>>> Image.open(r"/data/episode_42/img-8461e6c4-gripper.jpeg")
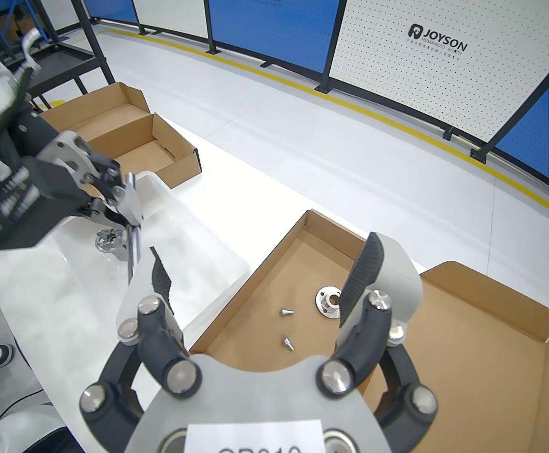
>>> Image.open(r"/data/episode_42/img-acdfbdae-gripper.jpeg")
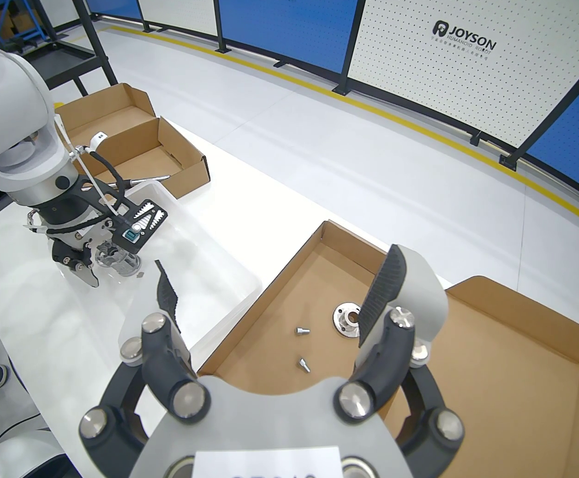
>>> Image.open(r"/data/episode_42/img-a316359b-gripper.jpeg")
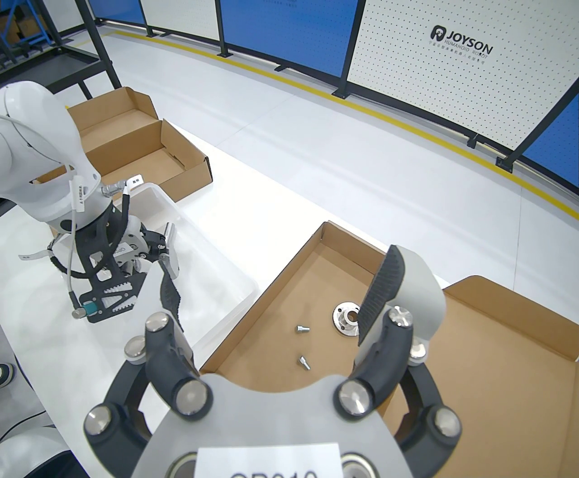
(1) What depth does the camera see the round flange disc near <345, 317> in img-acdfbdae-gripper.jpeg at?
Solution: 0.351m.
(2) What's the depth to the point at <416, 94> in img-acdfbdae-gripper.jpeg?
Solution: 1.344m.
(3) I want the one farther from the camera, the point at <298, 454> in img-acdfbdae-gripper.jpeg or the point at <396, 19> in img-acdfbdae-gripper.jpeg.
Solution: The point at <396, 19> in img-acdfbdae-gripper.jpeg.
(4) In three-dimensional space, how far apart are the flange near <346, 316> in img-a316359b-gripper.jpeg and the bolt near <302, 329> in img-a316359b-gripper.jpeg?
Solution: 0.074m.
